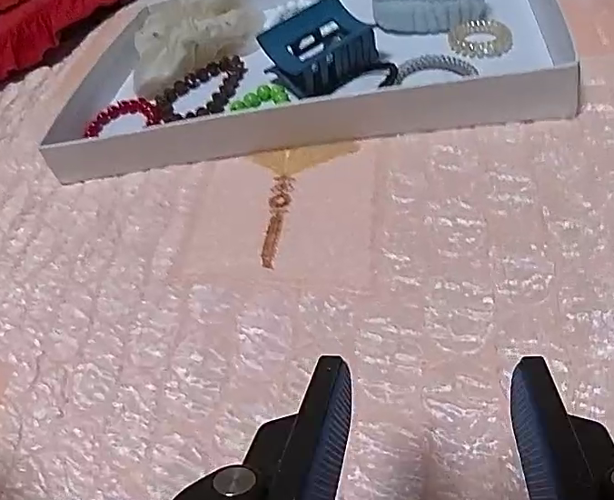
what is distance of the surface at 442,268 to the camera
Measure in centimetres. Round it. 23 cm.
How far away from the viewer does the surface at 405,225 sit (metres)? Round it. 0.25 m.
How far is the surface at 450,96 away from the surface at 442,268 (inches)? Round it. 4 in.
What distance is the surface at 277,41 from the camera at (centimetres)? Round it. 33 cm.
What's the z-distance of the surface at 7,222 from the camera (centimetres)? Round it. 35 cm.
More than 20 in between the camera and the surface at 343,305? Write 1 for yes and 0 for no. 0
